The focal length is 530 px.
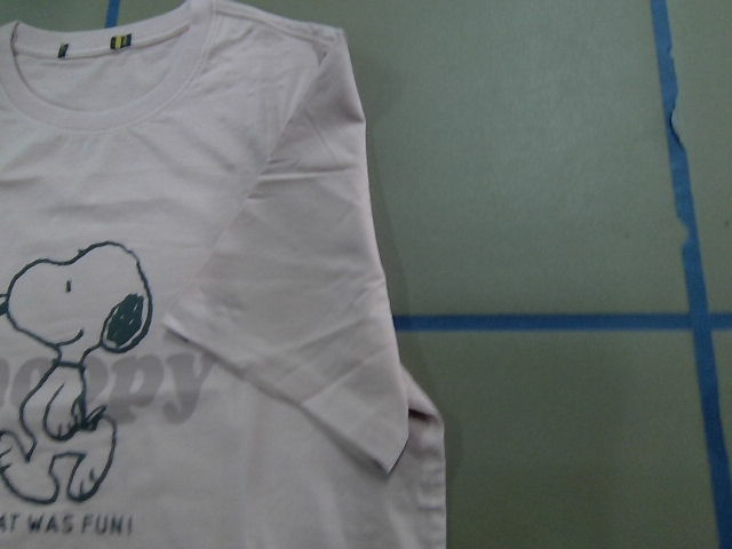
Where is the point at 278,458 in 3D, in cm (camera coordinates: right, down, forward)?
(-5.2, 10.9, 31.1)

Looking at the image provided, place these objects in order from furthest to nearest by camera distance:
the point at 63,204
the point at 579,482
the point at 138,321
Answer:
1. the point at 63,204
2. the point at 138,321
3. the point at 579,482

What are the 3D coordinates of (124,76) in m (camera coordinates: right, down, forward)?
(-0.185, -0.150, 0.402)

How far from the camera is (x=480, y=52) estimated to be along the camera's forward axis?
357mm

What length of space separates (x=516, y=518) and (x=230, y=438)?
0.169 meters

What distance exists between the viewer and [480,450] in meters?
0.295

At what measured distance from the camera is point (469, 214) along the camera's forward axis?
1.083 ft

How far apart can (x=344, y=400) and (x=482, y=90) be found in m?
0.219

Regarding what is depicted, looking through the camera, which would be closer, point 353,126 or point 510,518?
point 510,518

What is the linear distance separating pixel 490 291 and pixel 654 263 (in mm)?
94

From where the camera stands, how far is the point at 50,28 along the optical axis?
16.81 inches

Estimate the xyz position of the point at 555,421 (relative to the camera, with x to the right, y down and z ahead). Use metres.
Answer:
(0.104, 0.082, 0.292)

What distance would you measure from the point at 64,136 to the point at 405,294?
0.936 ft

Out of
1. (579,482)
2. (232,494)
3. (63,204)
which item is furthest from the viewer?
(63,204)

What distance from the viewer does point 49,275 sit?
367 millimetres

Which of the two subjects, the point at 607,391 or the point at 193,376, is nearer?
the point at 607,391

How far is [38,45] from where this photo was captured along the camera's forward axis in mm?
424

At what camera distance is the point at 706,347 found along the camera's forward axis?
28.9 centimetres

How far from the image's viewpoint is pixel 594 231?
0.314 m

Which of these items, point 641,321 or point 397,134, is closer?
point 641,321

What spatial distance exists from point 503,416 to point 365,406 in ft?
0.259

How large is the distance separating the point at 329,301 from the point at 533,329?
12.3 cm

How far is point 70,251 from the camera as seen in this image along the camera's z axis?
37.0 cm
